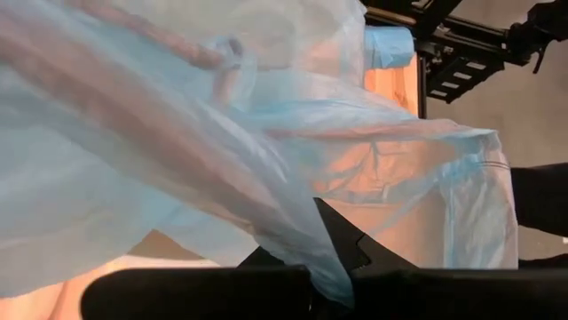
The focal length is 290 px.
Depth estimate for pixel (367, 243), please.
About 0.070 meters from the camera.

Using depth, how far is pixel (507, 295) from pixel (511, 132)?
About 2.011 meters.

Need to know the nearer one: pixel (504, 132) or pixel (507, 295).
It's pixel (507, 295).

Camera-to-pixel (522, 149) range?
Depth: 1.581 meters.

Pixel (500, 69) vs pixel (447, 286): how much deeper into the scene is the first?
It's 0.651 meters deeper.

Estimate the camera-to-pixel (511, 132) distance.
Looks like 1.605 meters.

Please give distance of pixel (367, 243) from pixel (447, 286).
It comes to 0.034 meters.

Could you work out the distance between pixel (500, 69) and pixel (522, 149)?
It's about 1.208 meters.

